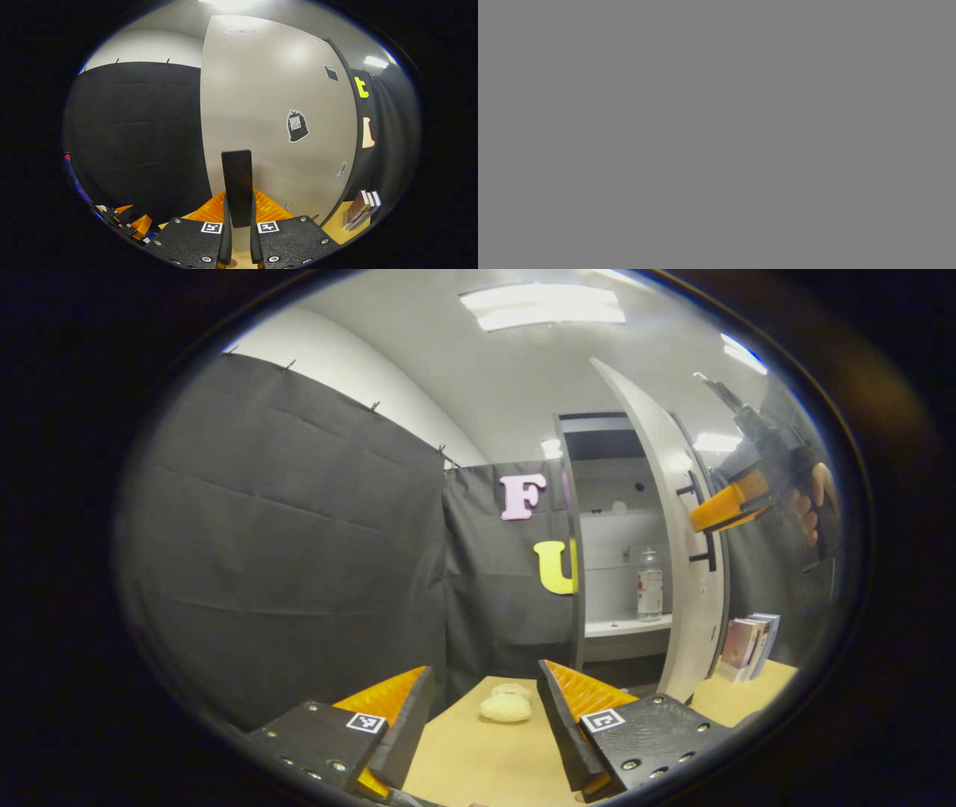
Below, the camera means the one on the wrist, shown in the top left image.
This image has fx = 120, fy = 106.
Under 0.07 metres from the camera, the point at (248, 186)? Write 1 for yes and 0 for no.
0
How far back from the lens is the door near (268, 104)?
0.146 metres
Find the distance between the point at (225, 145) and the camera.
0.163 metres
